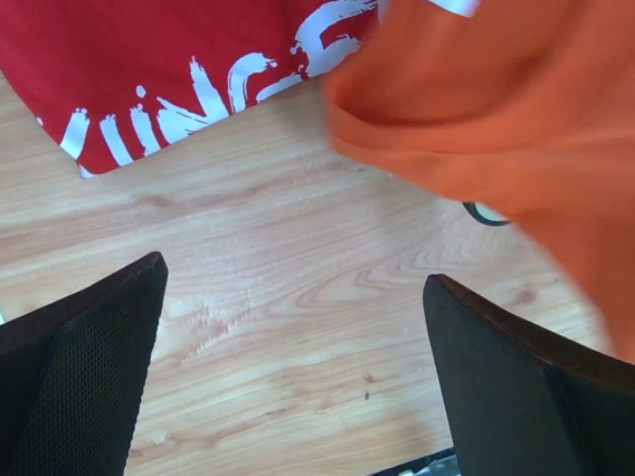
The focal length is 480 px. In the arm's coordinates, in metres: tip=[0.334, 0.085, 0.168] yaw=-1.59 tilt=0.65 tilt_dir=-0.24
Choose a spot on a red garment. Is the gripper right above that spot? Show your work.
Red garment: pixel (147, 34)
Going straight down, the gripper lands at: (255, 183)
Error right in the picture ≈ -0.058 m
Error up in the picture ≈ 0.084 m
Picture right, in the arm's axes = (cos(yaw), sin(yaw)) = (cos(-1.59), sin(-1.59)) = (-0.019, -1.000)
Picture up, in the arm's axes = (-sin(yaw), cos(yaw)) = (1.000, -0.019)
Move = error right × picture right + error up × picture up = -0.058 × (-0.019, -1.000) + 0.084 × (1.000, -0.019) = (0.085, 0.056) m
Target = tip + move = (0.334, 0.085) + (0.085, 0.056) = (0.419, 0.141) m
Distance to move = √(0.085² + 0.056²) = 0.102 m
Lined up (within 0.02 m)? 0.102 ≥ 0.02, so no
